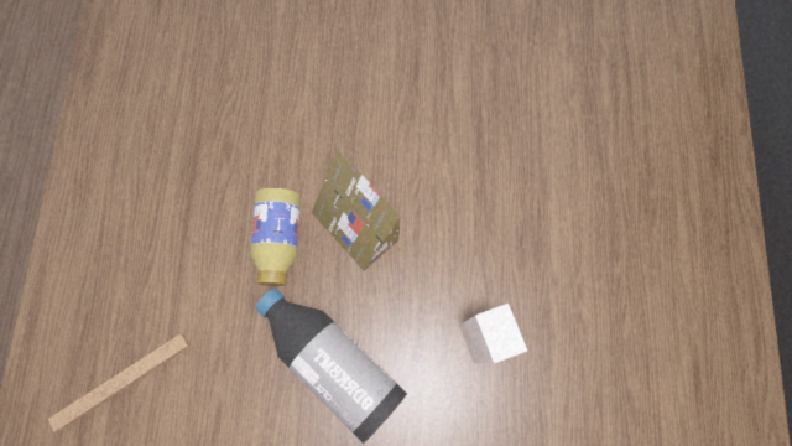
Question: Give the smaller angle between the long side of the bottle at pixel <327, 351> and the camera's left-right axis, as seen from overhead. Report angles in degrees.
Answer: 43°

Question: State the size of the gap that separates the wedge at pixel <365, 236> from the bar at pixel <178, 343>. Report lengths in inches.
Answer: 7.5 inches

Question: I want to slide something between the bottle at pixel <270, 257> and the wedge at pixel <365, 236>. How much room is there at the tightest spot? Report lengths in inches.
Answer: 0.6 inches

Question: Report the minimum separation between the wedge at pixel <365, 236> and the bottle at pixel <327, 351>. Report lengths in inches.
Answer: 2.6 inches

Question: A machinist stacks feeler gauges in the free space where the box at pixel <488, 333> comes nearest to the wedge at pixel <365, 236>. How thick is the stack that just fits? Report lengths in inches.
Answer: 4.5 inches

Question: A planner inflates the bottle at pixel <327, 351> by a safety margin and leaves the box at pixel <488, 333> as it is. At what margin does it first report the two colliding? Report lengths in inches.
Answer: 3.0 inches

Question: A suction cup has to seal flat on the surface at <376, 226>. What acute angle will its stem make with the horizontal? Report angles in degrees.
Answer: 27°

